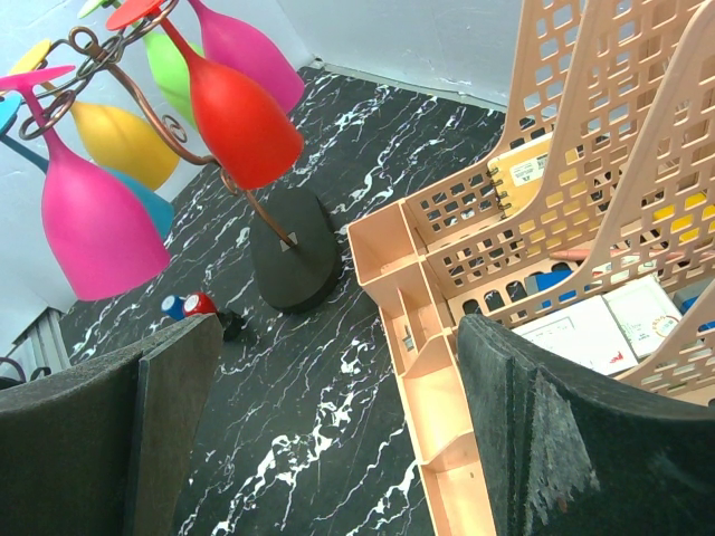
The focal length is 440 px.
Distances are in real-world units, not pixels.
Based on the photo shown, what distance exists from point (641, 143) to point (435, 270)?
0.702ft

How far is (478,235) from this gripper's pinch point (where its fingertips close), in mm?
277

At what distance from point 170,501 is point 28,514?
5.3cm

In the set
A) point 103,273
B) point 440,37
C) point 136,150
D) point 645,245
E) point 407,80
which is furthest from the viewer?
point 407,80

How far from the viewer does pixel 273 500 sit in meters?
0.445

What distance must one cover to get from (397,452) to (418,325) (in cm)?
12.3

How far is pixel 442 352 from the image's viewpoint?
0.381 metres

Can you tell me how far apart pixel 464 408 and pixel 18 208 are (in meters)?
0.804

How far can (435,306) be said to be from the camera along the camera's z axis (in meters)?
0.376

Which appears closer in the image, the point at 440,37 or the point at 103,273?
the point at 103,273

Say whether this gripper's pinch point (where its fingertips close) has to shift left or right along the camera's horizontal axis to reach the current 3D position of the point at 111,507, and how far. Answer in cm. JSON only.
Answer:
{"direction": "left", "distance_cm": 4.0}

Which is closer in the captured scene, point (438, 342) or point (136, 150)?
point (438, 342)

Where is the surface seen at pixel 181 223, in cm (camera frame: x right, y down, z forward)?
(-32.5, -8.9, 80.4)

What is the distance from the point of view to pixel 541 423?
87 mm

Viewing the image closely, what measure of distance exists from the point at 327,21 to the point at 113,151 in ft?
1.591

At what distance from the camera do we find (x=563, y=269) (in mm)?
432

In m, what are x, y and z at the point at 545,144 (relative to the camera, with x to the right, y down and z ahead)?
(0.178, -0.121, 0.416)

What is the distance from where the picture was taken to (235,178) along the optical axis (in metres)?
0.432

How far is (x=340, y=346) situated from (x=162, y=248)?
222 mm

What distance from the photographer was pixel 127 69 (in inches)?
29.58

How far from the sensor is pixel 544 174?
355mm

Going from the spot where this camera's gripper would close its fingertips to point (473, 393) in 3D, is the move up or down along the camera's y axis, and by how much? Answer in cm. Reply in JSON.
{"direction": "down", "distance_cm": 2.0}

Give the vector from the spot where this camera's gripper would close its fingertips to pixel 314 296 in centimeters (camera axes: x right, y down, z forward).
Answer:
(-4.6, 1.3, 39.3)

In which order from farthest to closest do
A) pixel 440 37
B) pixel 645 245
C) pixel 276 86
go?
pixel 440 37 > pixel 276 86 > pixel 645 245

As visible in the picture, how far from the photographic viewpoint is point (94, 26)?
2.290 feet

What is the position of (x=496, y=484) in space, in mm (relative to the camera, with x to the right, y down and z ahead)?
(36, 55, 112)

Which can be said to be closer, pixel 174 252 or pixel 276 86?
pixel 276 86
